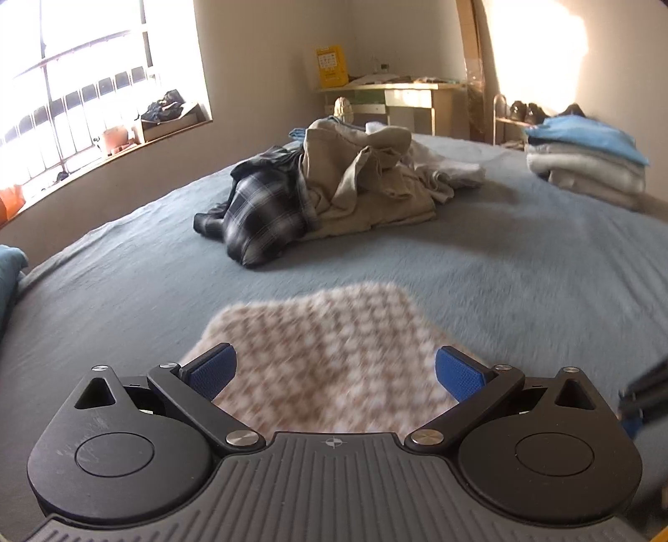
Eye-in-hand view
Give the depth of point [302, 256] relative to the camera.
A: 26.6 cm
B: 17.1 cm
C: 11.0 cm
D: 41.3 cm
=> D
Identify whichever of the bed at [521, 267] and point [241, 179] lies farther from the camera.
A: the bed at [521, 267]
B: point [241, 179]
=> B
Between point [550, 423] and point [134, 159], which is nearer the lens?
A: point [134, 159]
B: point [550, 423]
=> B
